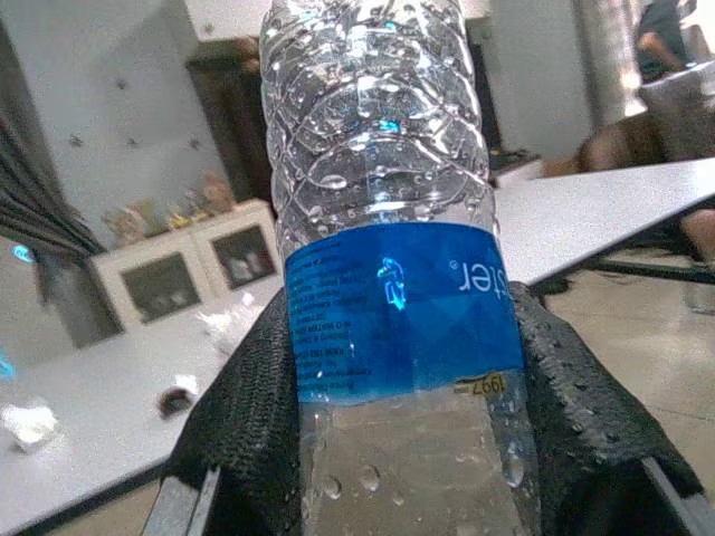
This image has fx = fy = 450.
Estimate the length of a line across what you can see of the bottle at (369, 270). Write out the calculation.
True size: about 3.6 cm
Endpoints: (287, 278), (499, 258)
Size in pixels = sqrt((499 - 287)^2 + (278 - 258)^2) = 213 px
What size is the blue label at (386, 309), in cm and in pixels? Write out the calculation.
True size: about 3.6 cm
Endpoints: (291, 329), (507, 285)
Size in pixels = sqrt((507 - 291)^2 + (329 - 285)^2) = 220 px
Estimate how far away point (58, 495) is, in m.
0.451
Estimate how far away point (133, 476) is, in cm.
44.3
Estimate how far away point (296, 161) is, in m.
0.085
